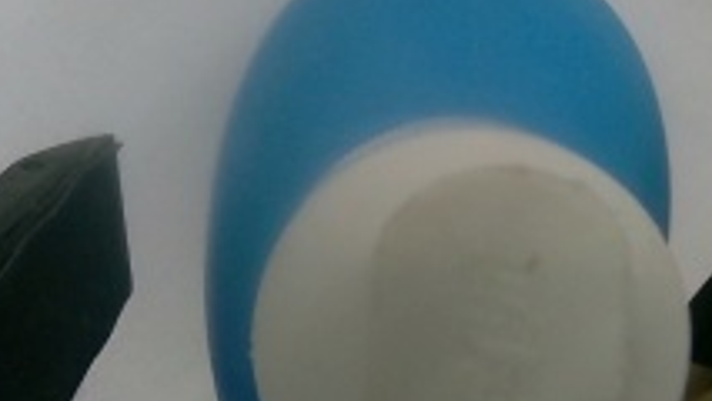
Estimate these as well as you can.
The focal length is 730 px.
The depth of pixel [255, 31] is 0.23 m.
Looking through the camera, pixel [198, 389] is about 0.26 m away.
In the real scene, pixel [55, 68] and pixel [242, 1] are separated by 0.07 m, point to point.
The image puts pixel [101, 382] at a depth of 0.26 m.
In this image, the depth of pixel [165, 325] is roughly 0.26 m.
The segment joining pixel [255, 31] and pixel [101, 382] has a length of 0.13 m.
